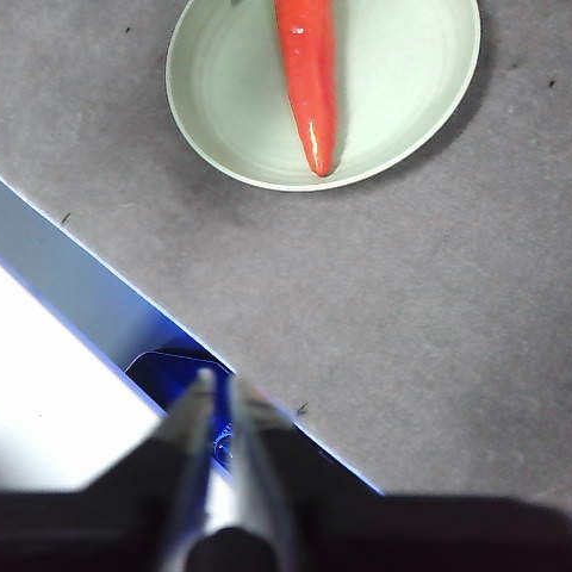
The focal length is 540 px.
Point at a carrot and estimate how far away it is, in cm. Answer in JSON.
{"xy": [309, 78], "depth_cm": 33.2}
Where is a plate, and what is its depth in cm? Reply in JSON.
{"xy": [404, 72], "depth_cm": 34.4}
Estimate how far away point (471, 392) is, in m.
0.294
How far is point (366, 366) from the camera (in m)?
0.312
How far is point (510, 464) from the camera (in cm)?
28.2
